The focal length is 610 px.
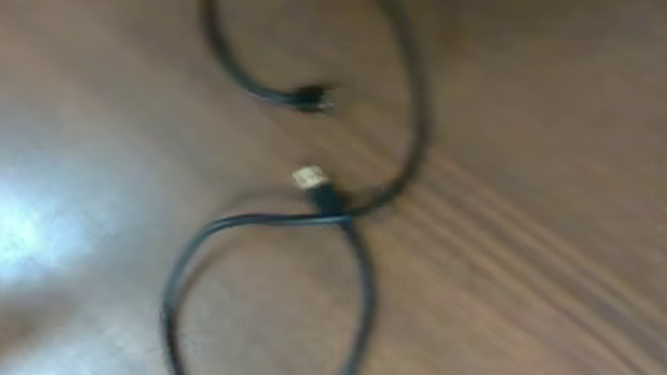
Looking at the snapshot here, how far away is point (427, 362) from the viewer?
0.31 meters

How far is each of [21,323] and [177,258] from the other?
14.3 cm

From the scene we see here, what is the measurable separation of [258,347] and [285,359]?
19 millimetres

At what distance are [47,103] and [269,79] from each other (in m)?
0.19

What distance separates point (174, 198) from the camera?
1.273 feet

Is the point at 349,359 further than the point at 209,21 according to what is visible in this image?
No

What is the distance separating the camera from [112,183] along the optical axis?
410 millimetres

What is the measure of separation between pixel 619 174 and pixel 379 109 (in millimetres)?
127

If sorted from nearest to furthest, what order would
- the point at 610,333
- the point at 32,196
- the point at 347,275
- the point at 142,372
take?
the point at 610,333 < the point at 347,275 < the point at 142,372 < the point at 32,196

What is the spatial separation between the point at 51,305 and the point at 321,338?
208mm

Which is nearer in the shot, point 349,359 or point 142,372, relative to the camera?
point 349,359

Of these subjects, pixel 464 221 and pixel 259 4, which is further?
pixel 259 4

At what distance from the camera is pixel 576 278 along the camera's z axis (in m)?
0.29

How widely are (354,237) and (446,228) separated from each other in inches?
1.97

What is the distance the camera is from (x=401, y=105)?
345 mm

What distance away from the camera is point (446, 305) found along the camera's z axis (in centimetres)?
31.0

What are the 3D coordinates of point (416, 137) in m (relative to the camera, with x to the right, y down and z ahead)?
(0.044, -0.027, 0.337)

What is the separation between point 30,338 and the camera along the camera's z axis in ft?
1.34

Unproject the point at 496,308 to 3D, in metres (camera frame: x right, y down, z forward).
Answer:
(0.080, 0.060, 0.301)

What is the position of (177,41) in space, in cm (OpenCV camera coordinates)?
(-10.6, -9.8, 41.5)

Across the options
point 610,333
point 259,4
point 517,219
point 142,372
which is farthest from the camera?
point 259,4

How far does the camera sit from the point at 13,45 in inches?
18.84

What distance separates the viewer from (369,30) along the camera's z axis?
1.189 ft
